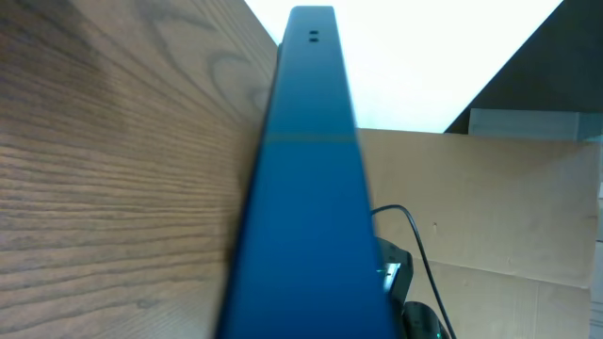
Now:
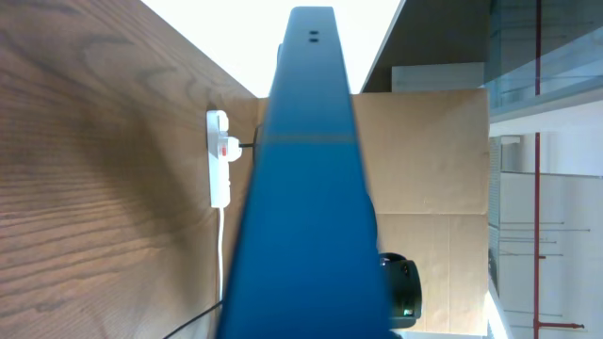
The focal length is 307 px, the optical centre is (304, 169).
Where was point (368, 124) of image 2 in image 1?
[450, 167]
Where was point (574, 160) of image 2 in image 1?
out of view
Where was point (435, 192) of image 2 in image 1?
[523, 252]
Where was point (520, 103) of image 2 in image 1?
out of view
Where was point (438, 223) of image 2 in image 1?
[523, 289]
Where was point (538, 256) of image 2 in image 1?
out of view
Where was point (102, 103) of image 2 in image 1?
[218, 114]
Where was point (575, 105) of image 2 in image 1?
out of view
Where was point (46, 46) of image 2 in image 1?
[189, 58]
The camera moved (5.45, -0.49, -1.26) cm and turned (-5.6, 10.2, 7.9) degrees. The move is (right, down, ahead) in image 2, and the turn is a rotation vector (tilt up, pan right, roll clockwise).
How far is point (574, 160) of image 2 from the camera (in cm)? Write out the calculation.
Same point in image 1: out of view, so can't triangulate
Depth by eye ~ 267.7 cm
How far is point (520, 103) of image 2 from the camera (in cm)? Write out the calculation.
Same point in image 1: out of view, so can't triangulate
Depth by eye ~ 252.3 cm
